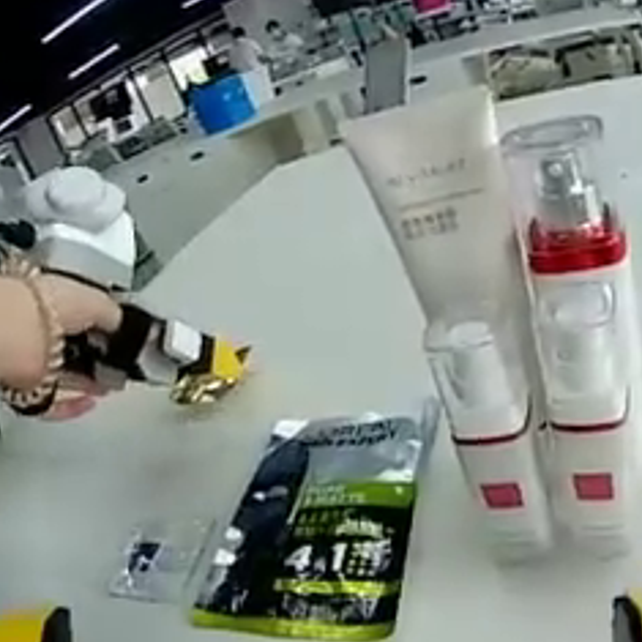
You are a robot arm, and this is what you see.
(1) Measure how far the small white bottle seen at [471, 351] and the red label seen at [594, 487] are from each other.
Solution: 72 millimeters
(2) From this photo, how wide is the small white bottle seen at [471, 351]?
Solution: 28 millimeters
